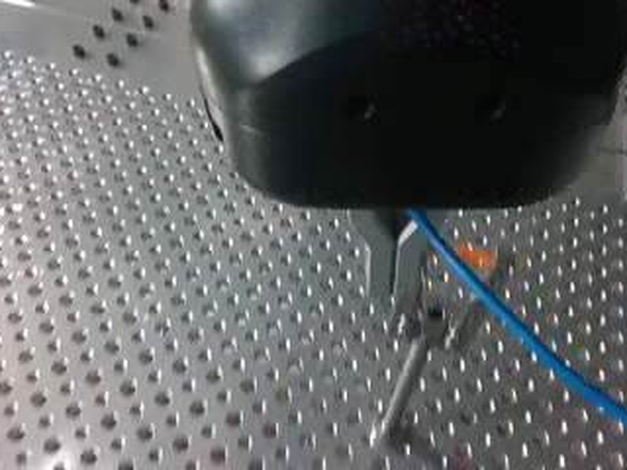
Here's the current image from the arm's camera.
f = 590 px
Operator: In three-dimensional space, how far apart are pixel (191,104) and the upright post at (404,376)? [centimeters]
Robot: 30.1 centimeters
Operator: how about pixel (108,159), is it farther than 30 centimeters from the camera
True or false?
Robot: True
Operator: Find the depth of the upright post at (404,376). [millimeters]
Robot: 261 millimeters
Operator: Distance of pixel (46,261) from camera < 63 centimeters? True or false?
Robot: True
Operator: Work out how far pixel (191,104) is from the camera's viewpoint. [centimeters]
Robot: 47.4 centimeters
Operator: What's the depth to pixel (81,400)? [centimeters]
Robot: 31.9 centimeters
